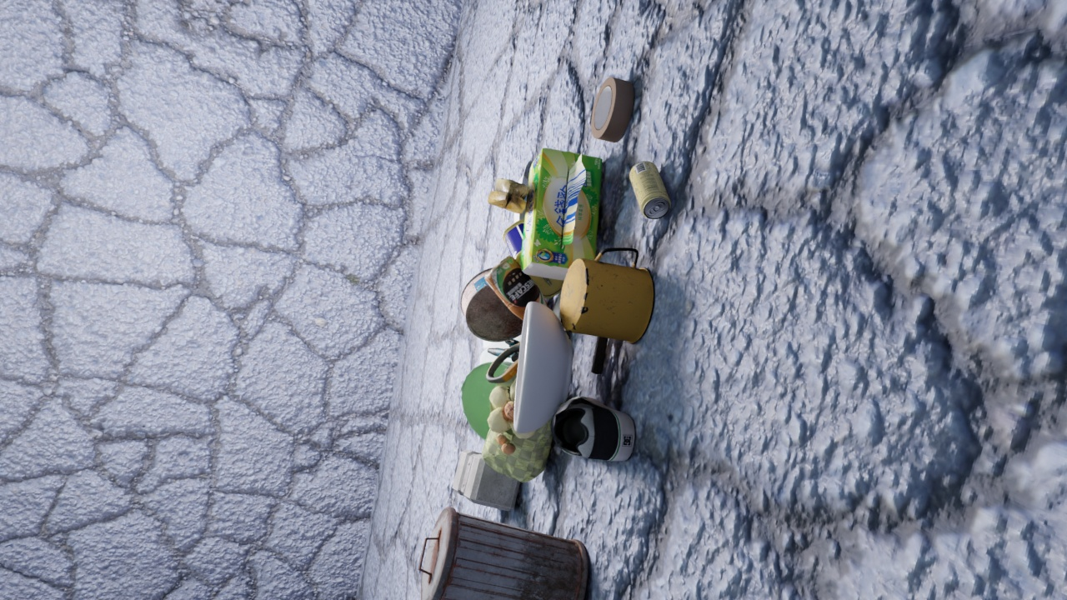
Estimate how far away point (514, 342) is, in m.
1.385
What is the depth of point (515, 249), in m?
1.271
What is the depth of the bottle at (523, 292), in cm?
122.8
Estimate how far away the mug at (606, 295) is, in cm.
98.8
